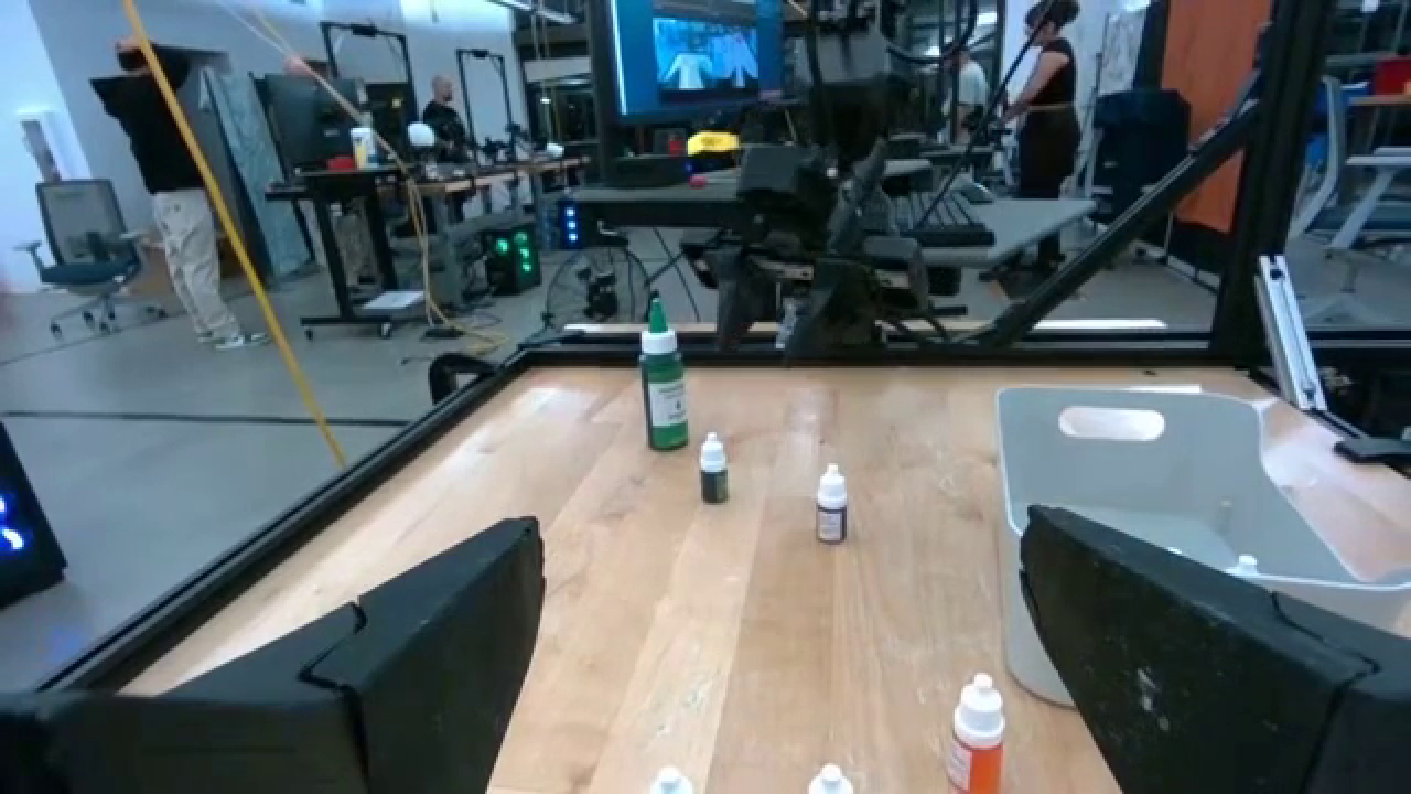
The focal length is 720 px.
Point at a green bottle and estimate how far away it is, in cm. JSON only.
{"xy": [664, 373], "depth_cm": 55.4}
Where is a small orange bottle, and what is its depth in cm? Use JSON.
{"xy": [977, 735], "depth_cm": 26.0}
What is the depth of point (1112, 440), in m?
0.419
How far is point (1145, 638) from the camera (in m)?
0.079
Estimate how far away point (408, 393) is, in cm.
326.1
